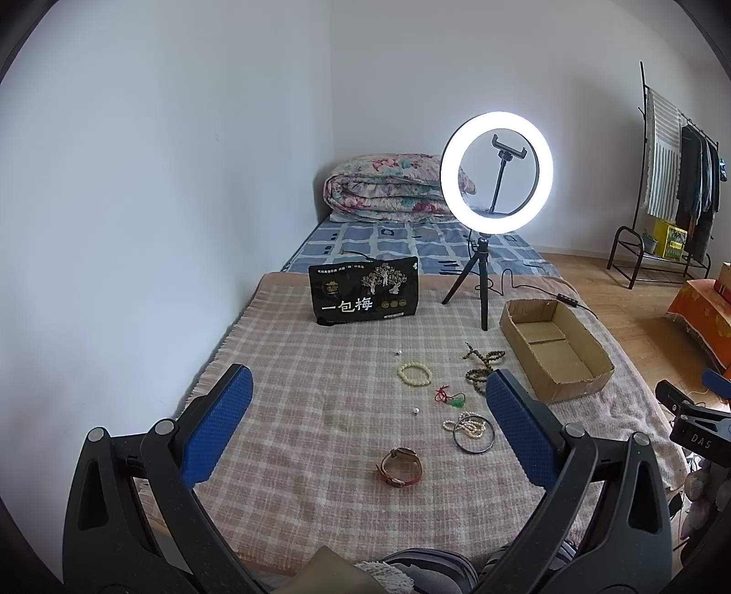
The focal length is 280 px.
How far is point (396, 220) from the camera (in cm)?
136.8
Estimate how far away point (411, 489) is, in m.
0.30
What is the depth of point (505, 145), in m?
0.46
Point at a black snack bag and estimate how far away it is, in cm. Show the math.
Pixel: (364, 295)
Edge pixels: (311, 296), (418, 284)
Apparent span = √((418 - 311)² + (296 - 284)²) = 108 px
Physical span ≈ 23.6 cm
Depth = focal length · physical span / apparent span = 280 · 23.6 / 108 = 61.2 cm
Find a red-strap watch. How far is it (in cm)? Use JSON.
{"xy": [401, 467], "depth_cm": 33.6}
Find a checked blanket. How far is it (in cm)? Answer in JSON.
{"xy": [297, 411], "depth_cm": 42.3}
